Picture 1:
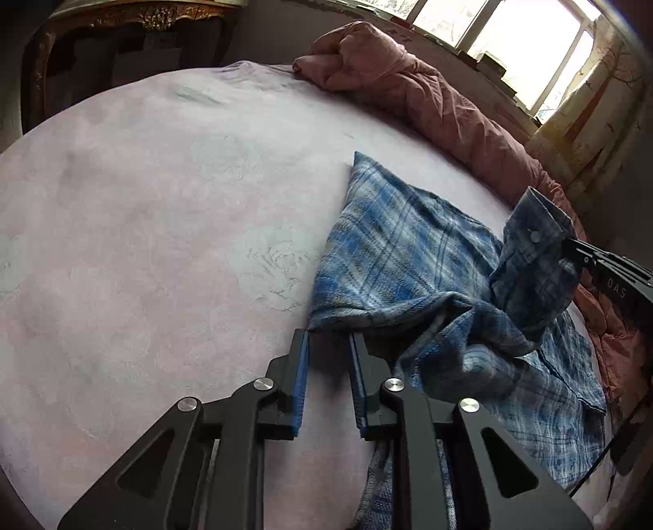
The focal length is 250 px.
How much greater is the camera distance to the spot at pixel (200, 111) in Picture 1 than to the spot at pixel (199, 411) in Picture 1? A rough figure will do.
7 inches.
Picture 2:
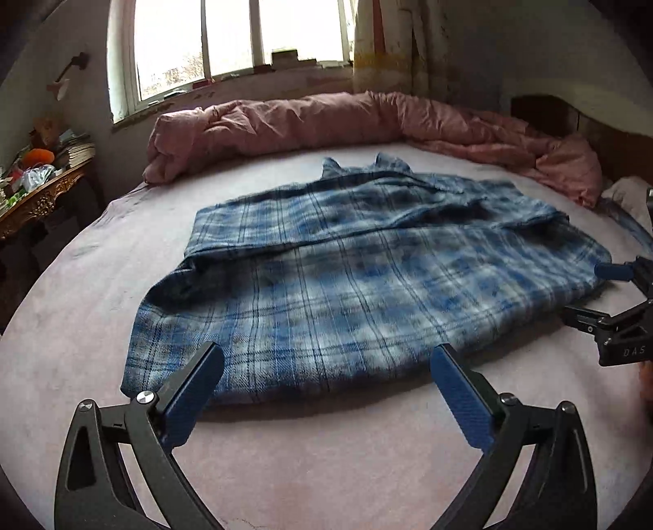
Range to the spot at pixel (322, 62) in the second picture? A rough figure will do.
34 inches.
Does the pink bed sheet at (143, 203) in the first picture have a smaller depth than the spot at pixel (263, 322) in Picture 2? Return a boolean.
True
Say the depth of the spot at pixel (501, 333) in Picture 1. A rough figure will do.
5 inches.
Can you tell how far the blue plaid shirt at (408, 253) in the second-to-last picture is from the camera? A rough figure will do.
7 inches.
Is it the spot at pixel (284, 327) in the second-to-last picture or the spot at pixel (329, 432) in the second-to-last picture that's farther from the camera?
The spot at pixel (284, 327) in the second-to-last picture.
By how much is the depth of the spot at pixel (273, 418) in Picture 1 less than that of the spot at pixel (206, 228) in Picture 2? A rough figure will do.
10 inches.
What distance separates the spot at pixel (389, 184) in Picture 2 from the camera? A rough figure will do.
15 inches.
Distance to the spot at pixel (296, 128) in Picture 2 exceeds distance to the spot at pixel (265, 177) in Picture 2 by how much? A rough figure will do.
7 inches.
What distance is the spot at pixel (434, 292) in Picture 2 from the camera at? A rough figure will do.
8 inches.
